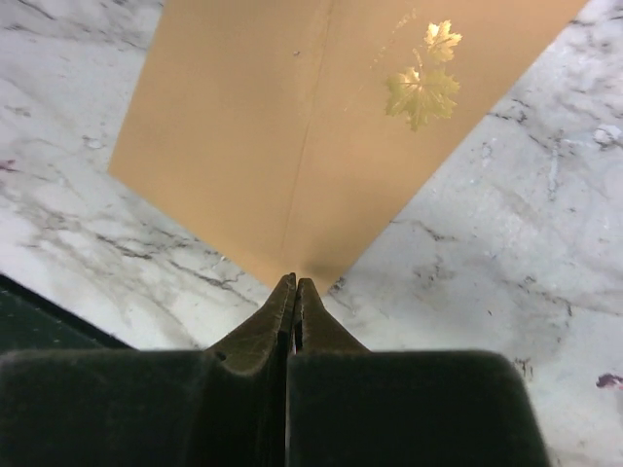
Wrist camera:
| the spot at pixel <571, 17> z-depth | 10.7 cm |
| distance from camera to the spot at pixel <6, 154> | 18.1 cm |
| real distance the spot at pixel <6, 154> to the spot at pixel <364, 95> | 17.3 cm |
| closer: the spot at pixel <172, 305> or the spot at pixel <505, 430> | The spot at pixel <505, 430> |
| farther-by the spot at pixel <63, 189> vs the spot at pixel <364, 95> | 5.3 cm |
| range to the spot at pixel <558, 190> | 13.0 cm |
